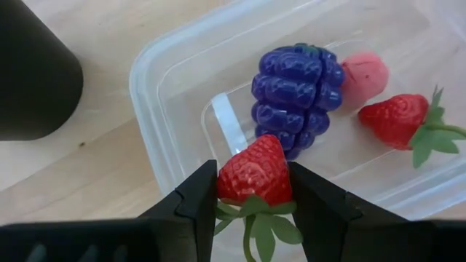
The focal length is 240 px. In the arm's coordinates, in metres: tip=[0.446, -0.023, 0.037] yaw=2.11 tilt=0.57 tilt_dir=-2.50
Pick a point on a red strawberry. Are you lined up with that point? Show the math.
Red strawberry: at (254, 173)
Spot straight below the gripper: (256, 174)
Error right in the image ≈ -0.001 m
Error up in the image ≈ -0.001 m
Image right, in the arm's axes = (cos(yaw), sin(yaw)) = (cos(2.11), sin(2.11)) = (-0.513, 0.858)
Image up, in the arm's axes = (-sin(yaw), cos(yaw)) = (-0.858, -0.513)
Move = error right * image right + error up * image up = -0.001 * (-0.513, 0.858) + (-0.001) * (-0.858, -0.513) = (0.001, 0.000) m
Goal = tip + move = (0.446, -0.023) + (0.001, 0.000) = (0.447, -0.023) m
Distance to move = sqrt(0.001^2 + 0.000^2) = 0.001 m
Lined up (within 0.02 m)? 0.001 < 0.02, so yes
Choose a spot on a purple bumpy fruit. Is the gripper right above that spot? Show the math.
Purple bumpy fruit: at (295, 92)
Spot straight below the gripper: (256, 174)
Error right in the image ≈ 0.020 m
Error up in the image ≈ 0.039 m
Image right, in the arm's axes = (cos(yaw), sin(yaw)) = (cos(2.11), sin(2.11)) = (-0.513, 0.858)
Image up, in the arm's axes = (-sin(yaw), cos(yaw)) = (-0.858, -0.513)
Move = error right * image right + error up * image up = 0.020 * (-0.513, 0.858) + 0.039 * (-0.858, -0.513) = (-0.044, -0.003) m
Goal = tip + move = (0.446, -0.023) + (-0.044, -0.003) = (0.402, -0.026) m
Distance to move = sqrt((-0.044)^2 + (-0.003)^2) = 0.044 m
Lined up (within 0.02 m)? 0.044 >= 0.02, so no
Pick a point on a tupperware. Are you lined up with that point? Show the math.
Tupperware: at (157, 142)
Spot straight below the gripper: (256, 174)
Error right in the image ≈ -0.066 m
Error up in the image ≈ 0.024 m
Image right, in the arm's axes = (cos(yaw), sin(yaw)) = (cos(2.11), sin(2.11)) = (-0.513, 0.858)
Image up, in the arm's axes = (-sin(yaw), cos(yaw)) = (-0.858, -0.513)
Move = error right * image right + error up * image up = -0.066 * (-0.513, 0.858) + 0.024 * (-0.858, -0.513) = (0.013, -0.069) m
Goal = tip + move = (0.446, -0.023) + (0.013, -0.069) = (0.459, -0.092) m
Distance to move = sqrt(0.013^2 + (-0.069)^2) = 0.070 m
Lined up (within 0.02 m)? 0.070 >= 0.02, so no
